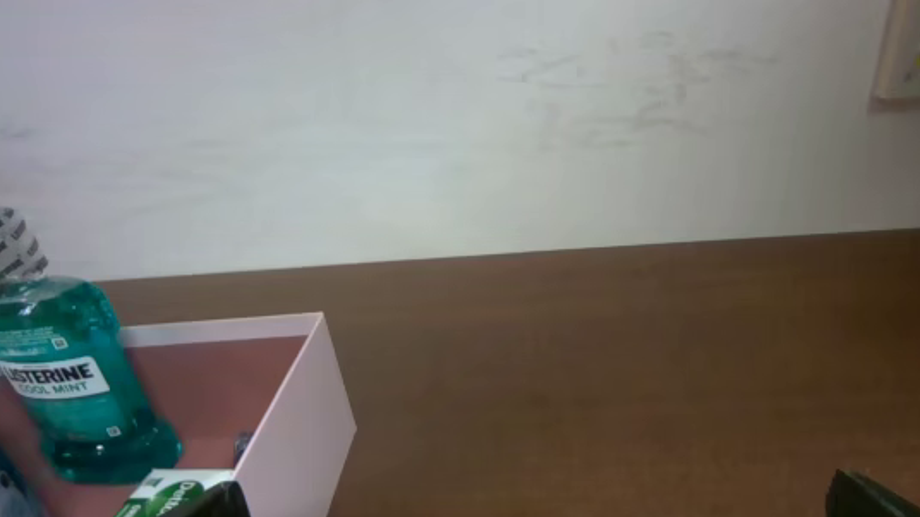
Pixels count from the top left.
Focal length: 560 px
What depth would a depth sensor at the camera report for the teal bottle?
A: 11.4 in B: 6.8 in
A
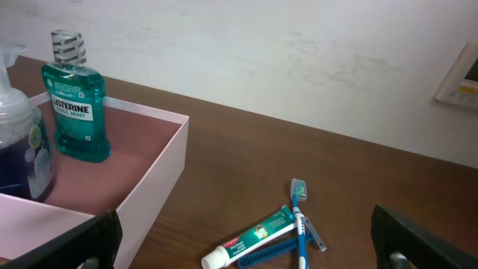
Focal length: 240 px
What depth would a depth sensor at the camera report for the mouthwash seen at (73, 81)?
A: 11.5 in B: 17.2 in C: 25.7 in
A
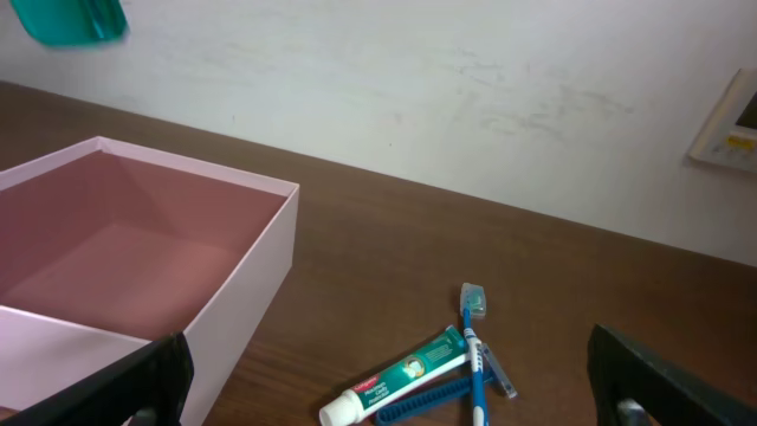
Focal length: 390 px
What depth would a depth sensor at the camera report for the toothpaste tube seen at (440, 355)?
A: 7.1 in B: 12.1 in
B
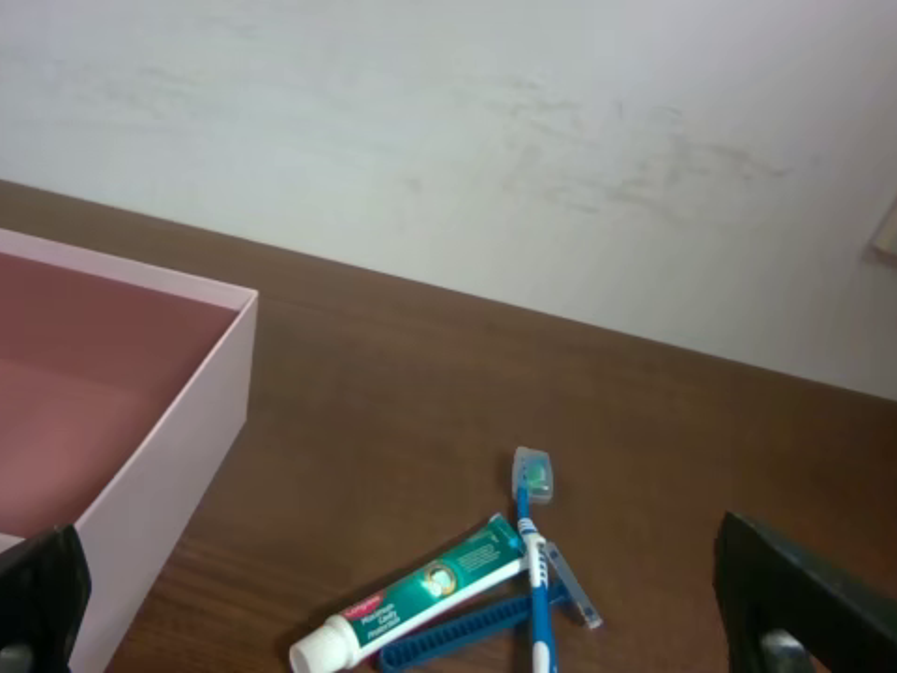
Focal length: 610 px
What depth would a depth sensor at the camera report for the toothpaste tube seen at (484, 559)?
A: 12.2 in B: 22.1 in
A
